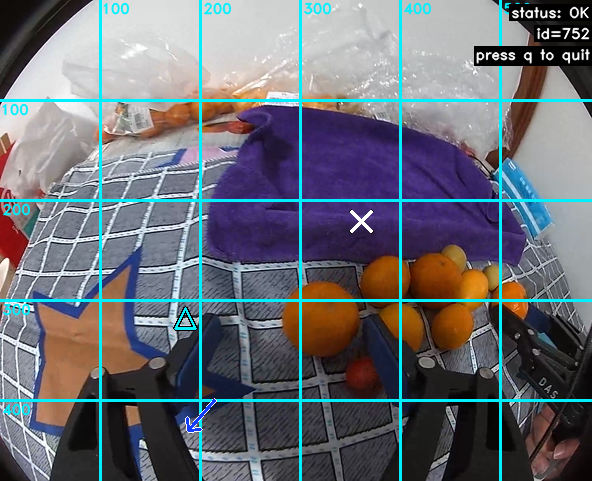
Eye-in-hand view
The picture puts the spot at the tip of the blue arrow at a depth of 8.3 centimetres.
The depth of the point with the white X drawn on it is 13.7 centimetres.
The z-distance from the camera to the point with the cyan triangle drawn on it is 11.8 centimetres.
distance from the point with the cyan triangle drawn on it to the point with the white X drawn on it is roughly 12.1 centimetres
